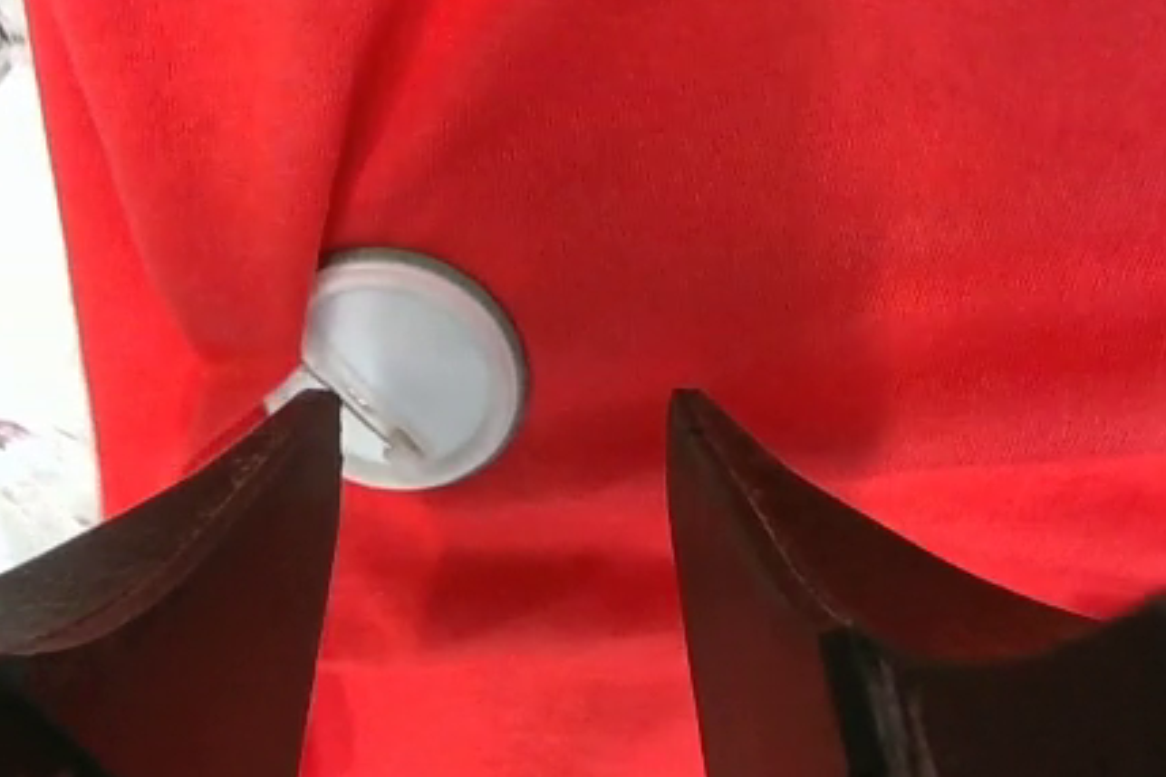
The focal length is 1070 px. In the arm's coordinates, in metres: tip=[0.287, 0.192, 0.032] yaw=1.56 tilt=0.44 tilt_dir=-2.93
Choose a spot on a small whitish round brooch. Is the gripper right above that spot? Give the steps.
Small whitish round brooch: at (409, 370)
Going straight down, the gripper lands at: (512, 365)
Error right in the picture ≈ -0.016 m
Error up in the picture ≈ -0.001 m
Picture right, in the arm's axes = (cos(yaw), sin(yaw)) = (cos(1.56), sin(1.56)) = (0.011, 1.000)
Picture up, in the arm's axes = (-sin(yaw), cos(yaw)) = (-1.000, 0.011)
Move = error right × picture right + error up × picture up = -0.016 × (0.011, 1.000) + (-0.001) × (-1.000, 0.011) = (0.001, -0.016) m
New position = tip + move = (0.287, 0.192) + (0.001, -0.016) = (0.288, 0.176) m
Distance to move = √(0.001² + (-0.016)²) = 0.016 m
Lined up (within 0.02 m)? 0.016 < 0.02, so yes
